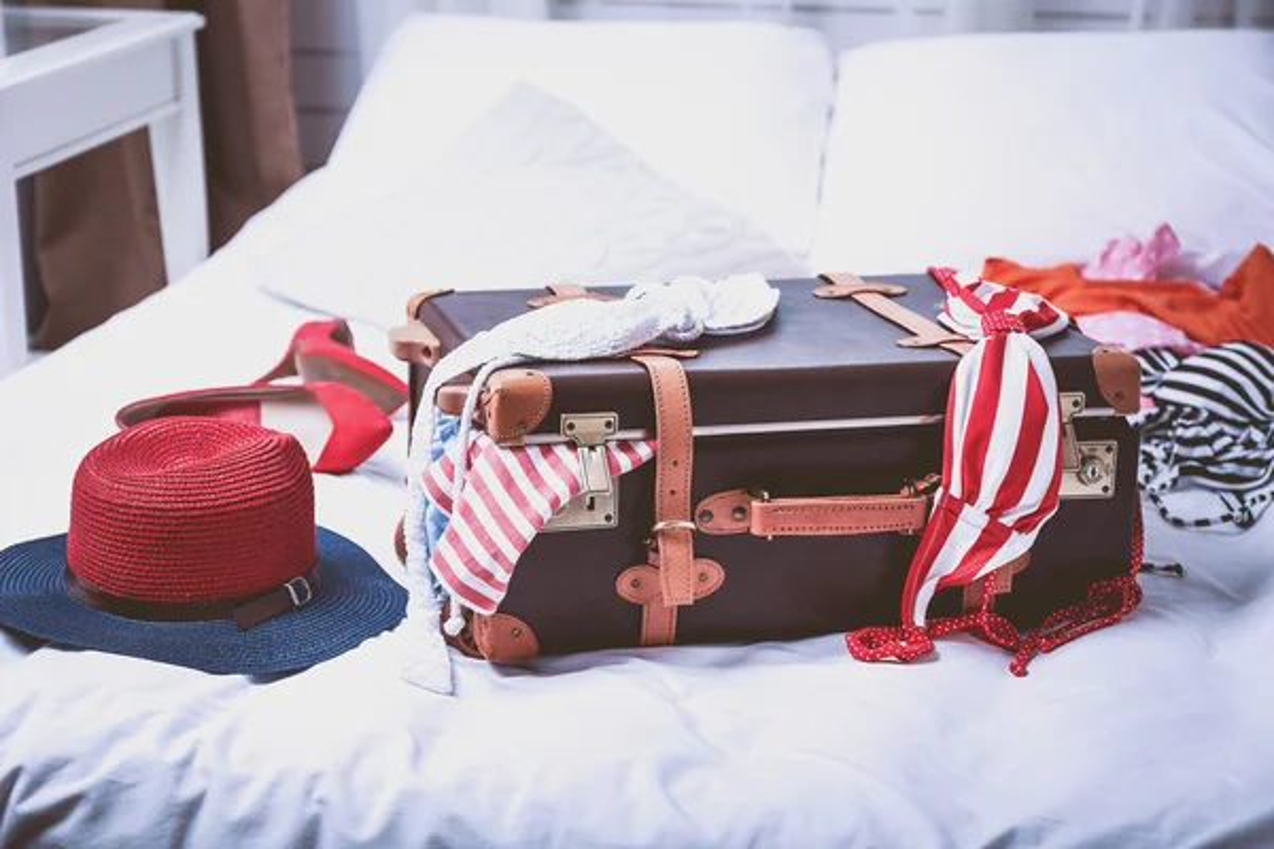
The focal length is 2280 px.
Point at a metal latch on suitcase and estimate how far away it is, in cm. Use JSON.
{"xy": [591, 474], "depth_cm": 157.4}
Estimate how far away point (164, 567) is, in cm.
159.1
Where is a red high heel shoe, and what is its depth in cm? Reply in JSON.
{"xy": [285, 410], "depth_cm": 199.0}
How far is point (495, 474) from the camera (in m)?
1.57
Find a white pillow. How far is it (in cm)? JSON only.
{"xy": [512, 221], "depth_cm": 224.2}
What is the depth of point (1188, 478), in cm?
193.1
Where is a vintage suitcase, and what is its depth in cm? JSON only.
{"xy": [778, 474], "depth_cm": 163.5}
